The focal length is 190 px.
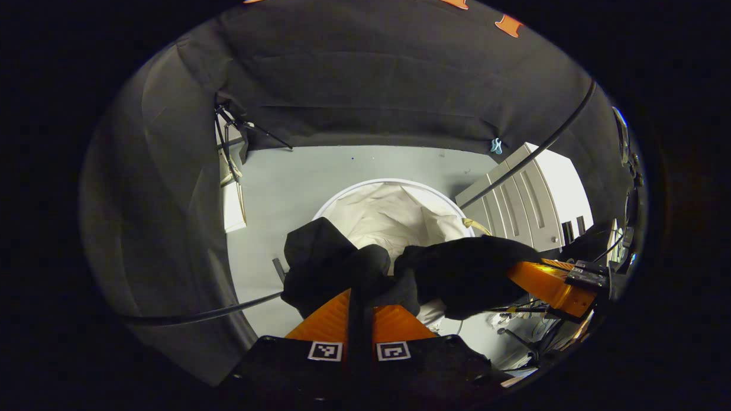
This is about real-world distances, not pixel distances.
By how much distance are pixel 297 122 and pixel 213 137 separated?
0.41m

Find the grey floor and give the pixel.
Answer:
(302, 177)

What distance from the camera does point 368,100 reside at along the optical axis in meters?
0.71

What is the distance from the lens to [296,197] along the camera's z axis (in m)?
0.82

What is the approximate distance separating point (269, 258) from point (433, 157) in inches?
41.55

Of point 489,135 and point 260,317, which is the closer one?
point 260,317

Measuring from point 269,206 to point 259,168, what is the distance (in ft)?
0.84

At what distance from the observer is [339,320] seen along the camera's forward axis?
9.5 centimetres

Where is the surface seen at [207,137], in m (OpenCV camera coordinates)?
(-0.622, -0.312, 0.507)

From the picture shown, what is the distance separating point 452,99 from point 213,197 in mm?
1170

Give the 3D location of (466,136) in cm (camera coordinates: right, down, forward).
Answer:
(60.9, -47.0, 95.6)

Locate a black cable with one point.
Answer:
[533,155]

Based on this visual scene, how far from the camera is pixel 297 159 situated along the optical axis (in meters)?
0.91

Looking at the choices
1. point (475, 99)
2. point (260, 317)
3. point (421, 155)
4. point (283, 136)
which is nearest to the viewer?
point (260, 317)

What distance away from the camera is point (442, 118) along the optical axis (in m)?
0.81

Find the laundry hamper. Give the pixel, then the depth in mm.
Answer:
(390,214), 557 mm

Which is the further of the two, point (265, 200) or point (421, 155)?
point (421, 155)

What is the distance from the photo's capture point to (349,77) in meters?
0.59

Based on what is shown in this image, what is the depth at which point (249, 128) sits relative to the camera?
27.44 inches

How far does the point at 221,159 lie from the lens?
0.68 meters
